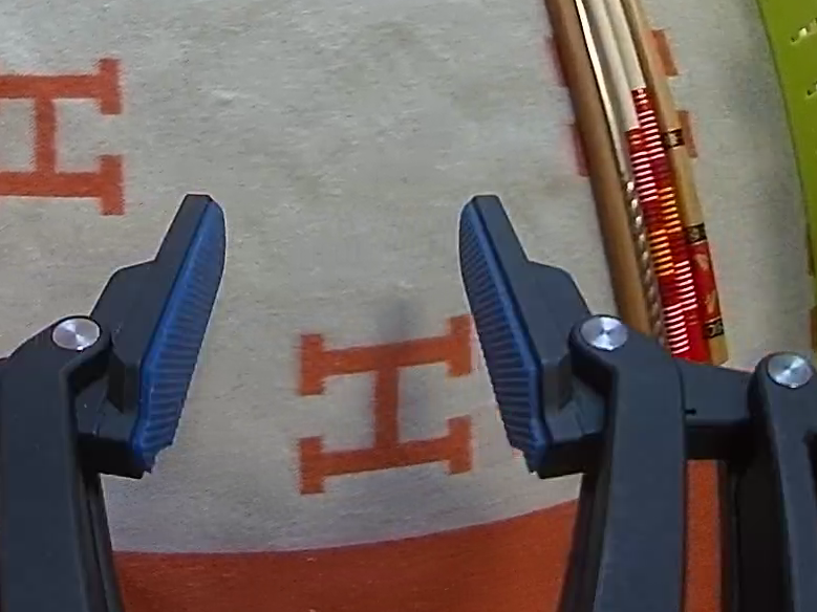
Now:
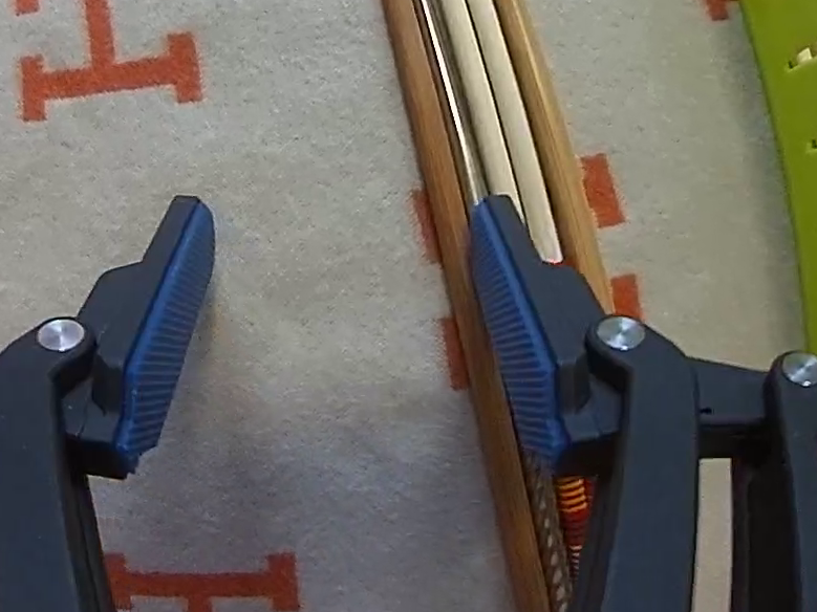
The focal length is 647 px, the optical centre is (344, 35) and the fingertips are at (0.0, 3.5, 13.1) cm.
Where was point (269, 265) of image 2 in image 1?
[456, 77]
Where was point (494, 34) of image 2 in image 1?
out of view
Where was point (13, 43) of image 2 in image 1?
out of view
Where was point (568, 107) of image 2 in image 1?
out of view
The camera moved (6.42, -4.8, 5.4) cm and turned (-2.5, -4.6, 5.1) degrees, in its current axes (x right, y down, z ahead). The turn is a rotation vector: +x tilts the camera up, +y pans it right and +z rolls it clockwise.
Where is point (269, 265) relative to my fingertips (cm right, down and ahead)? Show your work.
Same point in image 1: (456, 77)
Lens distortion: small
Corrected for the turn = (456, 77) rotated by (2.5, 4.6, -5.1) degrees = (512, 37)
Shift in x = 512 - 269 = 243 px
Pixels from centre = 512 - 344 = 168 px
Depth = (focal length * move right - pixels from centre * move ahead) / shift = (647 * 6.42 - 168 * 5.4) / 243 = (4153.74 - 907.2) / 243 = 3246.54 / 243 = 13.4 cm
Right of the camera ~ -1.6 cm
Down from the camera ~ 5.0 cm
Offset = (right, down, depth) - fingertips = (-1.6, 5.0, 13.4) - (0.0, 3.5, 13.1) = (-1.6, 1.5, 0.3) cm
Would closing now pinch that exact spot? maybe
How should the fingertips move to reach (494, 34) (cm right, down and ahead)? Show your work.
Same point in image 1: out of view, so can't triangulate
Depth by eye ~ 14.3 cm
Right of the camera = (x - centre x) * depth / focal length = (494 - 344) * 14.3 / 647 = 3.3 cm
Down from the camera = (y - centre y) * depth / focal length = (34 - 35) * 14.3 / 647 = 0.0 cm
Offset = (right, down, depth) - fingertips = (3.3, 0.0, 14.3) - (0.0, 3.5, 13.1) = (3.3, -3.5, 1.2) cm
Would closing now pinch that exact spot? no
